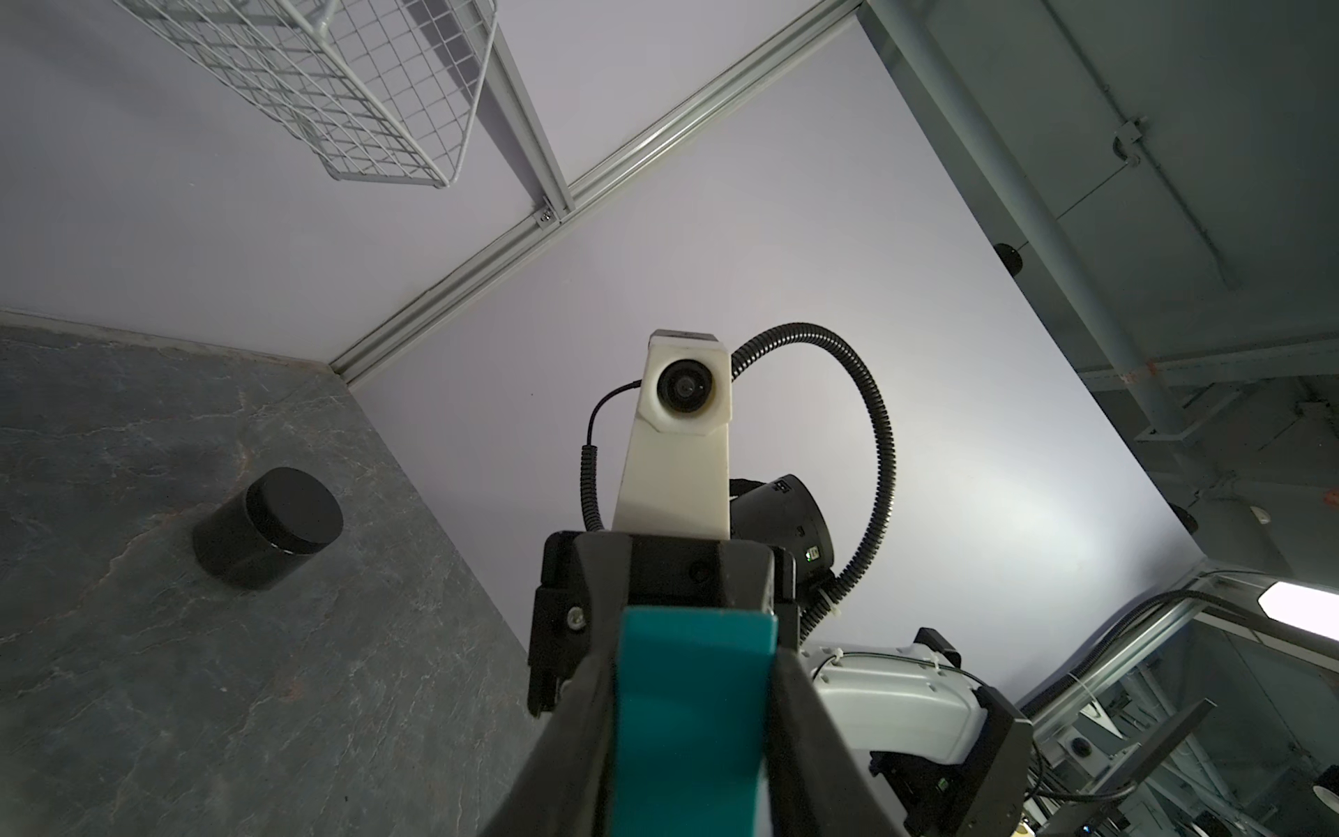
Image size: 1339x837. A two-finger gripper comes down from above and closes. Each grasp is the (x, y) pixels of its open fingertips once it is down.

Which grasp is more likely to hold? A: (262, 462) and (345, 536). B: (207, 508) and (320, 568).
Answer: B

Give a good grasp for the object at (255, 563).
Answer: [[226, 484], [317, 570]]

